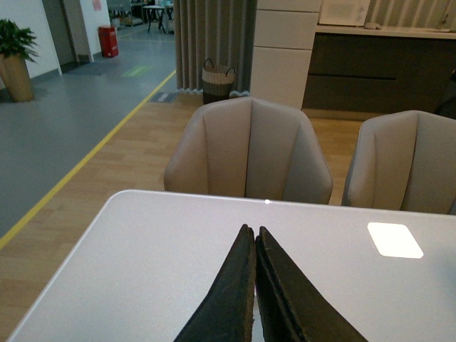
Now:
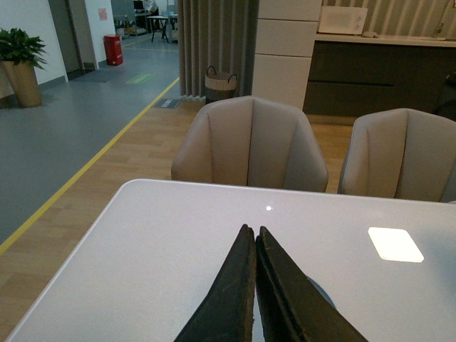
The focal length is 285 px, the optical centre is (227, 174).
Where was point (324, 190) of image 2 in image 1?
[328, 201]
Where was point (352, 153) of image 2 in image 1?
[358, 159]
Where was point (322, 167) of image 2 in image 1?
[326, 175]
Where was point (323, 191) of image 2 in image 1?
[326, 202]
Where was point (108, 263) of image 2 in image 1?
[91, 291]
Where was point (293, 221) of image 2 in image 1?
[295, 238]
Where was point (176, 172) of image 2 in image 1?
[169, 181]
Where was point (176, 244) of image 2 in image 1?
[167, 266]
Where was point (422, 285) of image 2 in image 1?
[439, 316]
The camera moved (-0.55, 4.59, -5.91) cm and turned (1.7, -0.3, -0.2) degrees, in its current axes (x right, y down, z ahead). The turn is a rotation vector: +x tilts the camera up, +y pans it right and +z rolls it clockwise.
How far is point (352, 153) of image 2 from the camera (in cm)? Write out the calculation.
Match in image 1: (358, 159)
Lens distortion: small
Without the rotation = (358, 159) rotated by (-1.7, 0.3, 0.2) degrees = (360, 168)
Disparity in y = 168 − 153 = 15 px
Pixels from centre = 168 − 174 = -6 px
Depth = (focal length × move down − pixels from centre × move ahead) / disparity = (285 × 4.59 − (-6) × (-5.91)) / 15 = (1308.15 − 35.46) / 15 = 1272.69 / 15 = 84.8 cm
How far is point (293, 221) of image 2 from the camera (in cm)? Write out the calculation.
Match in image 1: (295, 238)
Lens distortion: small
Without the rotation = (295, 238) rotated by (-1.7, 0.3, 0.2) degrees = (297, 247)
Disparity in y = 247 − 221 = 26 px
Pixels from centre = 247 − 174 = 73 px
Depth = (focal length × move down − pixels from centre × move ahead) / disparity = (285 × 4.59 − 73 × (-5.91)) / 26 = (1308.15 − (-431.43)) / 26 = 1739.58 / 26 = 66.9 cm
